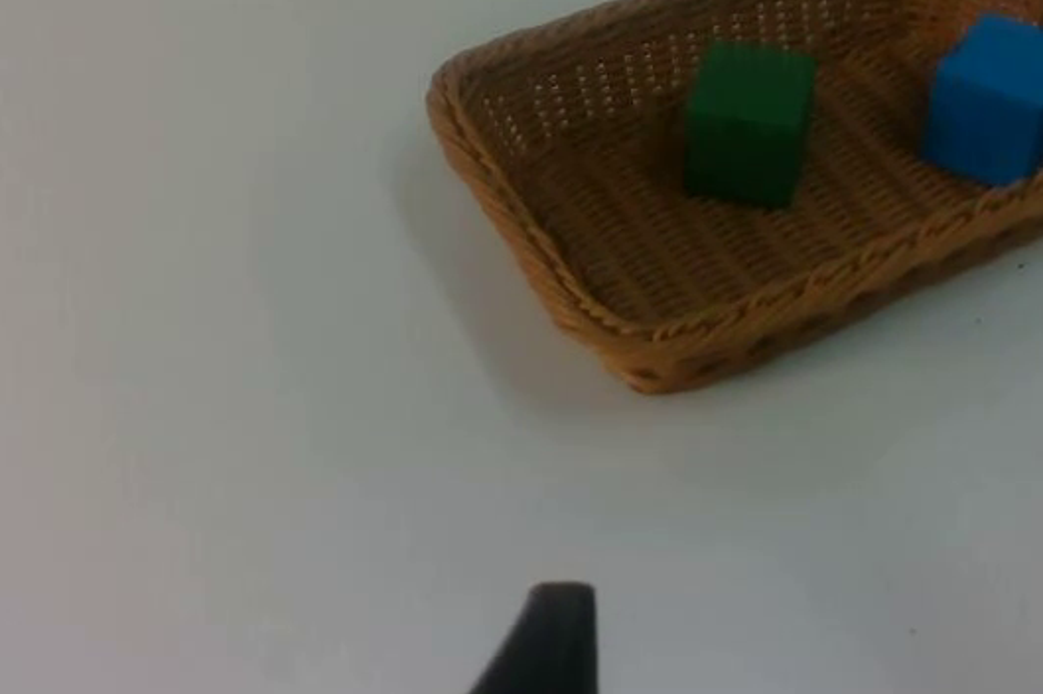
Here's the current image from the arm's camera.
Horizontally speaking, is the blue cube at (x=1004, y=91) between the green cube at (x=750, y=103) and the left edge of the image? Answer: No.
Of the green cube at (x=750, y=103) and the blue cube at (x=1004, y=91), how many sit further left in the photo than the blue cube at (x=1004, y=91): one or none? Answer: One.
